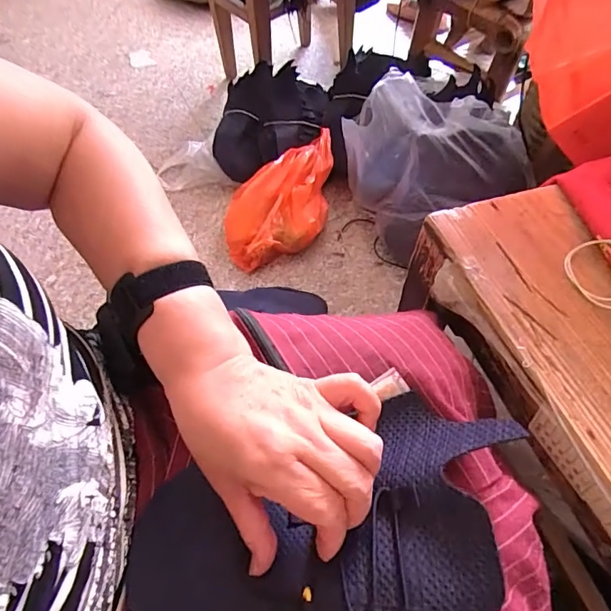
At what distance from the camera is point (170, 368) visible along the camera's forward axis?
0.293 metres

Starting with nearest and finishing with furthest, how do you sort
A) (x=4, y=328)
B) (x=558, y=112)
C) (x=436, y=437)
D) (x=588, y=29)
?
(x=4, y=328), (x=436, y=437), (x=588, y=29), (x=558, y=112)

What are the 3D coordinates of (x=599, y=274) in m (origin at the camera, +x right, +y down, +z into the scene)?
(0.242, -0.026, 0.367)

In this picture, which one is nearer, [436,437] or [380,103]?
[436,437]

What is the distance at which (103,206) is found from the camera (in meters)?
0.305

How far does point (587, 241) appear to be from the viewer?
0.383 m

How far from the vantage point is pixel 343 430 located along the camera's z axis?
0.882 feet

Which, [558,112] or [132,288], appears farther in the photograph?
[558,112]

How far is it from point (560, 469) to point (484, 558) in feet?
0.383

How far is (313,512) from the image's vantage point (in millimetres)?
250

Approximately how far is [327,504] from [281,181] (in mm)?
808

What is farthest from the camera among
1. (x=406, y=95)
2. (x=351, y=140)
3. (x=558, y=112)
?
(x=351, y=140)

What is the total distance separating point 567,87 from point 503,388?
0.337 m

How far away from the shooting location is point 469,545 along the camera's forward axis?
255 mm

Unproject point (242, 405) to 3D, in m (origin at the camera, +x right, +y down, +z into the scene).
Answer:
(-0.038, 0.060, 0.270)

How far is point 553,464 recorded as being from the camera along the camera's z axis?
1.100 ft

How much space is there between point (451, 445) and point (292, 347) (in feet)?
0.448

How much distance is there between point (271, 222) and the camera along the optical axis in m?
0.934

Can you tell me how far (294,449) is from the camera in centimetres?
25.3

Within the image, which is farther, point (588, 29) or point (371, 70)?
point (371, 70)

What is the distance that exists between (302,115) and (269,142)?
96 millimetres

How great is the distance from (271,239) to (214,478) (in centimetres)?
68.5

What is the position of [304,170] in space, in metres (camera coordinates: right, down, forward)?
(-0.001, -0.290, 0.958)
